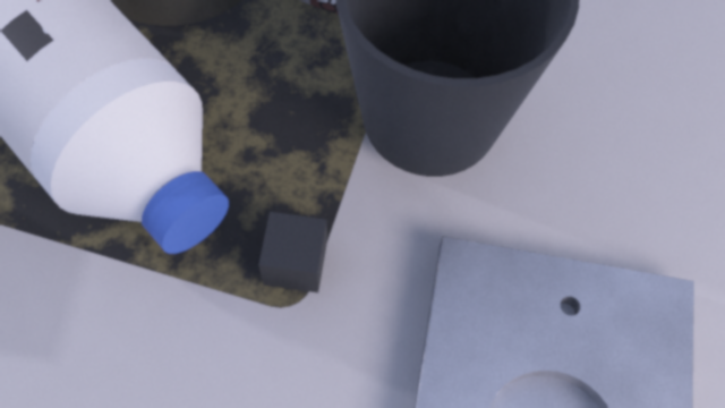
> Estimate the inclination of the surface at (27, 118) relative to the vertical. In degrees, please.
45°.
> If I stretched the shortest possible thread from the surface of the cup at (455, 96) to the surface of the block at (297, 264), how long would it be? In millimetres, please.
42 millimetres.
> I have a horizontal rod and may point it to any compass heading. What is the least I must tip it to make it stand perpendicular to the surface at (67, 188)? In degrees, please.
16°.
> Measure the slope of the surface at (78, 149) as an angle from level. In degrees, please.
49°.
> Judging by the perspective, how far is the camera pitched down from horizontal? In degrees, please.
64°.
